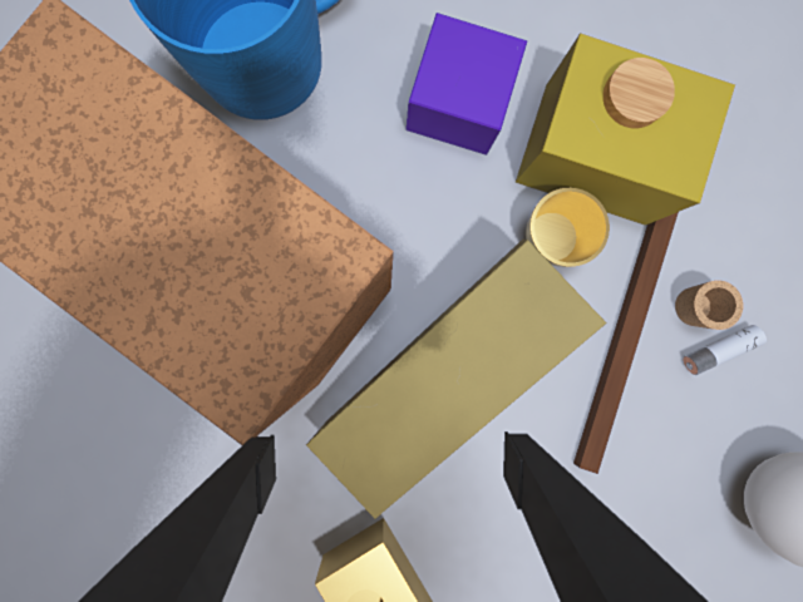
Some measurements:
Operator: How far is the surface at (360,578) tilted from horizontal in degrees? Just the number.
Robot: 0
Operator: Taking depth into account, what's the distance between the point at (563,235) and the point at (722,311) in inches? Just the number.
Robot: 4.4
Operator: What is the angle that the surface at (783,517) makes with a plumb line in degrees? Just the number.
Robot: 28
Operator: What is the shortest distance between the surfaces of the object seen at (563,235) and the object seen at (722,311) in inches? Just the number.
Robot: 2.7
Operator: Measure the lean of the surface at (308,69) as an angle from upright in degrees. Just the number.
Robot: 4
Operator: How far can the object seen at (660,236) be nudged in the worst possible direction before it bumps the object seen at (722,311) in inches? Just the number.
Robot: 0.8
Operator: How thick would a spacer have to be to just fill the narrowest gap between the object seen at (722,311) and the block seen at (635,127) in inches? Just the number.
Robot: 1.9
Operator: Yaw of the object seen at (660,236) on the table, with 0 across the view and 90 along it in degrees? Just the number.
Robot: 72
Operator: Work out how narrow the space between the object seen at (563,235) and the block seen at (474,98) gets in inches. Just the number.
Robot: 1.8
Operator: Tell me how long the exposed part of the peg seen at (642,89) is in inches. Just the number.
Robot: 0.4
